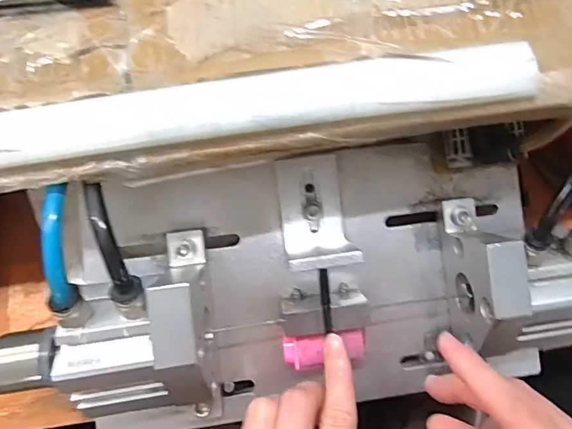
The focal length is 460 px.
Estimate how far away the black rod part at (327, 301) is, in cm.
26.0
